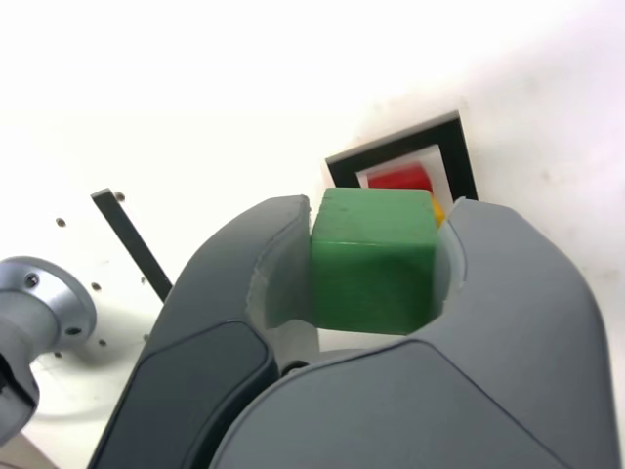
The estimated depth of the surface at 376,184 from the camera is 10.8 inches.
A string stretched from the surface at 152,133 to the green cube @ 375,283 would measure 9.3 inches.
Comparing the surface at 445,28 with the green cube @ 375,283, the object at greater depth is the surface at 445,28.
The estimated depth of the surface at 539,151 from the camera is 10.5 inches.
